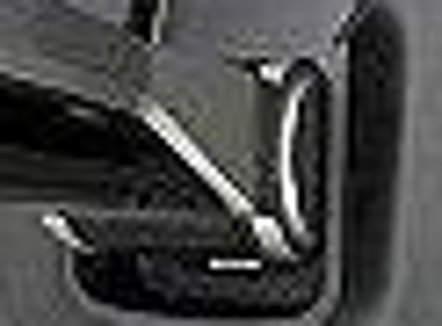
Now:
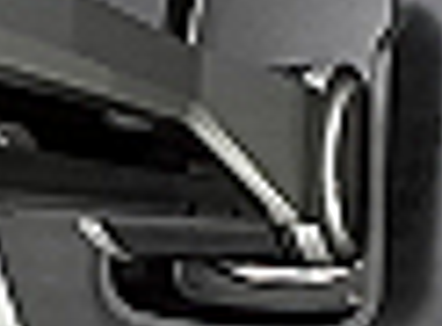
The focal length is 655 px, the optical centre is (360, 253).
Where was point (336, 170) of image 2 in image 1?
[293, 163]
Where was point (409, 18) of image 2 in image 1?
[367, 12]
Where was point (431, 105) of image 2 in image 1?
[389, 99]
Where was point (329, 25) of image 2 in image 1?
[290, 20]
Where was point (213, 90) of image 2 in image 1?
[163, 83]
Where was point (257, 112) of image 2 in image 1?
[211, 106]
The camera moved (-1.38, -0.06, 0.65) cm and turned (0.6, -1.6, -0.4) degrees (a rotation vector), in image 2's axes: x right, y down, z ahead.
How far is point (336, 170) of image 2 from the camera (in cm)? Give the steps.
Match in image 1: (293, 163)
Lens distortion: small
With the camera's turn undone = (293, 163) rotated by (-0.6, 1.6, 0.4) degrees = (312, 170)
Parallax in x = 312 − 336 = -24 px
Pixels from centre = 312 − 360 = -48 px
Depth = (focal length × move right − pixels from centre × move ahead) ÷ parallax = (655 × (-1.38) − (-48) × 0.65) ÷ (-24) = (-903.9 − (-31.2)) ÷ (-24) = -872.7 ÷ (-24) = 36.4 cm
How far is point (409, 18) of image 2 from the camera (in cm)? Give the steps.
Match in image 1: (367, 12)
Lens distortion: small
With the camera's turn undone = (367, 12) rotated by (-0.6, 1.6, 0.4) degrees = (387, 20)
Parallax in x = 387 − 409 = -22 px
Pixels from centre = 387 − 360 = 27 px
Depth = (focal length × move right − pixels from centre × move ahead) ÷ parallax = (655 × (-1.38) − 27 × 0.65) ÷ (-22) = (-903.9 − 17.55) ÷ (-22) = -921.45 ÷ (-22) = 41.9 cm
